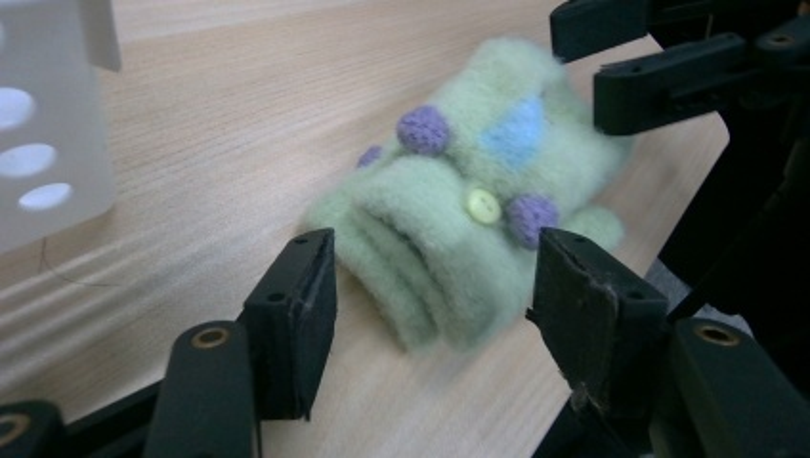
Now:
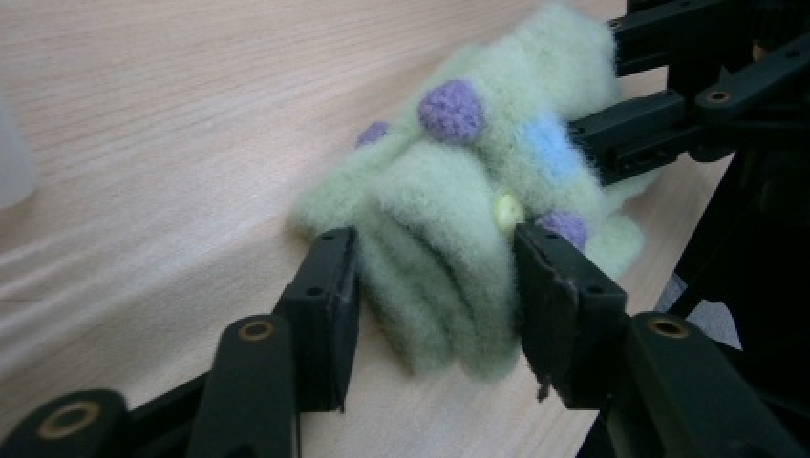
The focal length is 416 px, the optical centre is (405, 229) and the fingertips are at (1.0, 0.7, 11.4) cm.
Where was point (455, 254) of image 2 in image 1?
[416, 235]
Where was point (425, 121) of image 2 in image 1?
[401, 137]
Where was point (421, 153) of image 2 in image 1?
[397, 164]
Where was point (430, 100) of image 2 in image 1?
[404, 120]
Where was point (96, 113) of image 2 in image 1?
[154, 146]
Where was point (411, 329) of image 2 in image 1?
[397, 311]
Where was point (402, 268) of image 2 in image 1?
[384, 257]
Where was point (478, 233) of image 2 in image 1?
[436, 217]
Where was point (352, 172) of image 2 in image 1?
[347, 186]
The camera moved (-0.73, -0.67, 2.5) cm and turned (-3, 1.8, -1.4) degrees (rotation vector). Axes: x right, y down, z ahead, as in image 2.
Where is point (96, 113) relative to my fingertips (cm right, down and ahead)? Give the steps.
Match in image 1: (154, 146)
Lens distortion: small
Without the rotation = (154, 146) rotated by (3, -1.8, 1.4) degrees = (135, 115)
Shift in x = 135 − 96 = 39 px
Pixels from centre = 135 − 405 = -270 px
Depth = (focal length × move right − pixels from centre × move ahead) / shift = (416 × (-0.73) − (-270) × 2.5) / 39 = (-303.68 − (-675)) / 39 = 371.32 / 39 = 9.5 cm
Right of the camera = (x − centre x) × depth / focal length = (96 − 405) × 9.5 / 416 = -7.1 cm
Down from the camera = (y − centre y) × depth / focal length = (113 − 229) × 9.5 / 416 = -2.6 cm
From the fingertips = (right, down, depth) − fingertips = (-7.1, -2.6, 9.5) − (1.0, 0.7, 11.4) = (-8.1, -3.3, -1.9) cm
Between the fingers? no
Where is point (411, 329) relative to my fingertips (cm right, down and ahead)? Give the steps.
Match in image 1: (397, 311)
Lens distortion: small
Without the rotation = (397, 311) rotated by (3, -1.8, 1.4) degrees = (382, 288)
Shift in y = 288 − 329 = -41 px
Pixels from centre = 288 − 229 = 59 px
Depth = (focal length × move down − pixels from centre × move ahead) / shift = (416 × (-0.67) − 59 × 2.5) / (-41) = (-278.72 − 147.5) / (-41) = -426.22 / (-41) = 10.4 cm
Right of the camera = (x − centre x) × depth / focal length = (411 − 405) × 10.4 / 416 = 0.2 cm
Down from the camera = (y − centre y) × depth / focal length = (329 − 229) × 10.4 / 416 = 2.5 cm
From the fingertips = (right, down, depth) − fingertips = (0.2, 2.5, 10.4) − (1.0, 0.7, 11.4) = (-0.8, 1.8, -1.0) cm
Between the fingers? maybe
